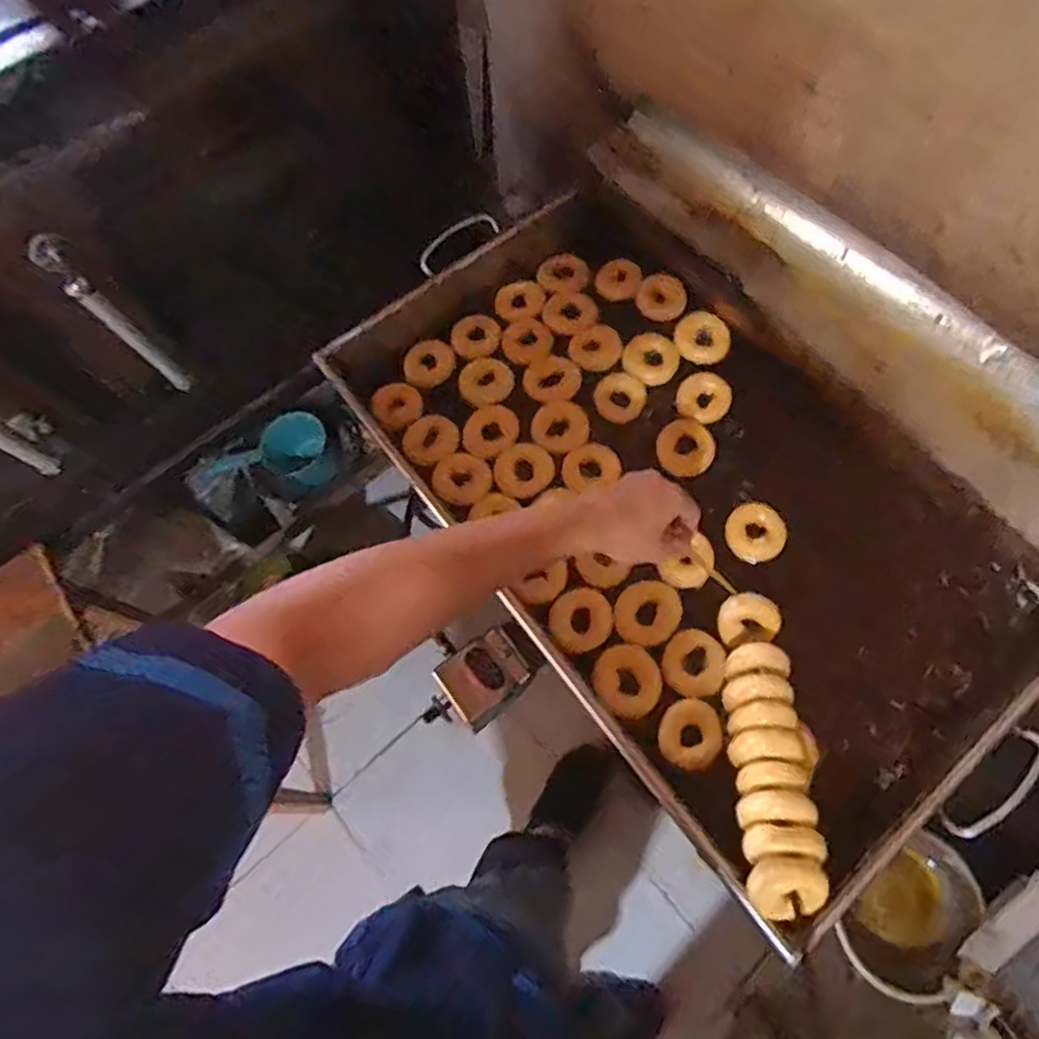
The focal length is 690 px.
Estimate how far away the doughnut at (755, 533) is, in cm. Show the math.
Endpoints: (723, 533), (787, 533)
True size ≈ 7.8 cm
Size in pixels = 787 - 723 = 64 px
Depth = focal length * true size / size in pixels = 690 * 7.8 / 64 = 84.1 cm
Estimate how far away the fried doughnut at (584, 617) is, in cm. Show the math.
Endpoints: (581, 586), (581, 655)
True size ≈ 7.9 cm
Size in pixels = 655 - 586 = 69 px
Depth = focal length * true size / size in pixels = 690 * 7.9 / 69 = 79.0 cm
